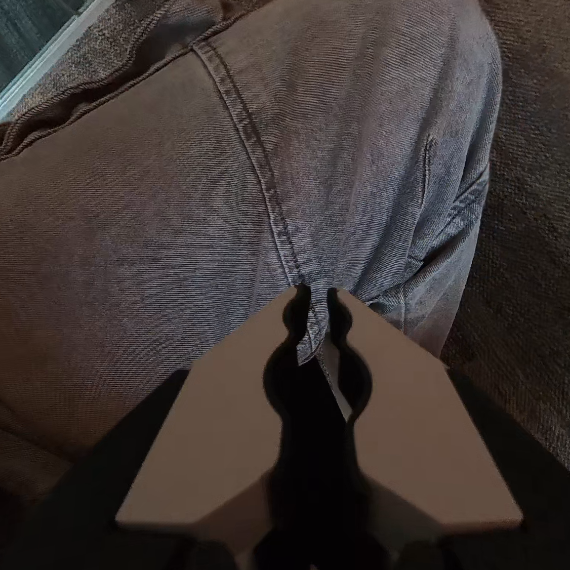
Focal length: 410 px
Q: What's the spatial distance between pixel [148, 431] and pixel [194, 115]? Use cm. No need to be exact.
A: roughly 13 centimetres
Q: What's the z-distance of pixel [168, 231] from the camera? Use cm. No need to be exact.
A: roughly 18 centimetres
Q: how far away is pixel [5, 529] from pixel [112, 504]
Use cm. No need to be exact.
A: roughly 18 centimetres
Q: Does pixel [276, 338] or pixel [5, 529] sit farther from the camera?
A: pixel [5, 529]
